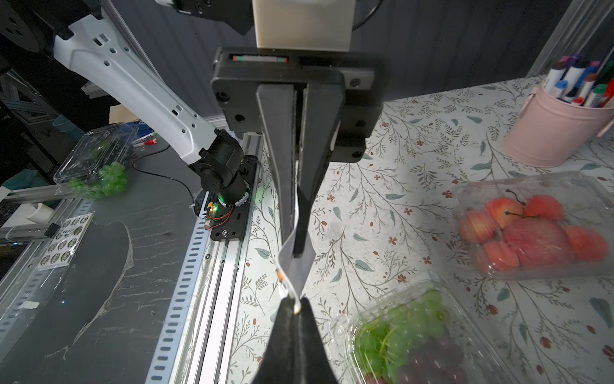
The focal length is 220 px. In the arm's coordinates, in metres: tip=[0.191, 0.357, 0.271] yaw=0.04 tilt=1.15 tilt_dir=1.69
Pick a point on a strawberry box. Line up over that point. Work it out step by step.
Strawberry box: at (531, 229)
Going straight down, the gripper lands at: (299, 311)
Gap right in the picture: about 0.272 m
Gap up in the picture: about 0.117 m
Picture right, in the arm's axes = (cos(yaw), sin(yaw)) = (cos(0.04), sin(0.04)) = (0.999, 0.040)
Picture up, in the arm's axes = (-sin(yaw), cos(yaw)) = (-0.040, 0.999)
Move = gap right * picture right + gap up * picture up = 0.272 * (0.999, 0.040) + 0.117 * (-0.040, 0.999) = (0.267, 0.128) m
New position = tip + move = (0.191, 0.357) + (0.267, 0.128) = (0.458, 0.485) m
Distance to move = sqrt(0.267^2 + 0.128^2) = 0.296 m
Lined up to begin with (within 0.02 m)? 0.296 >= 0.02, so no
